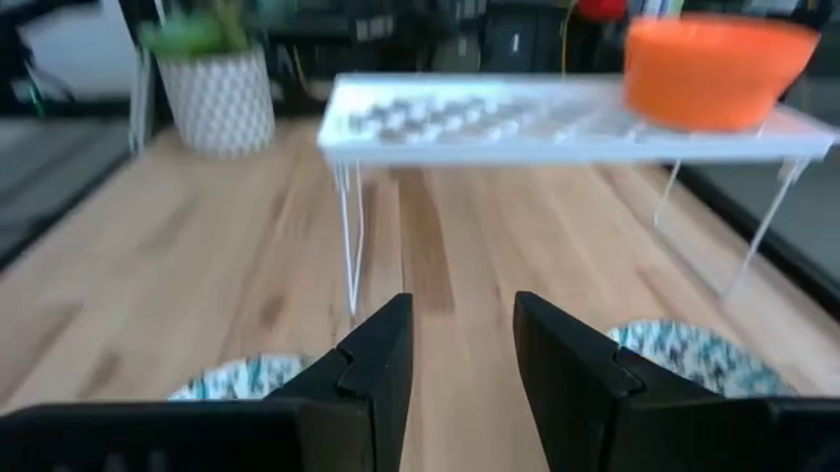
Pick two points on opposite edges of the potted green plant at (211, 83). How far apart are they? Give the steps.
True span ≈ 13.2 cm
Edge pixels: (169, 100), (264, 62)
Span in the image = √((264 − 169)² + (100 − 62)²) = 102 px
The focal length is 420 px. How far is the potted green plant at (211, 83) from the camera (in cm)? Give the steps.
Distance from the camera = focal length × true span / span in the image = 420 × 13.2 / 102 = 54.4 cm
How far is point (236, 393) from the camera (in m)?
0.241
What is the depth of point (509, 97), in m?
0.362
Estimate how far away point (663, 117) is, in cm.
30.4
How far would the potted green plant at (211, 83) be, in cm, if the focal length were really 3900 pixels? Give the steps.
Distance from the camera = focal length × true span / span in the image = 3900 × 13.2 / 102 = 504.7 cm
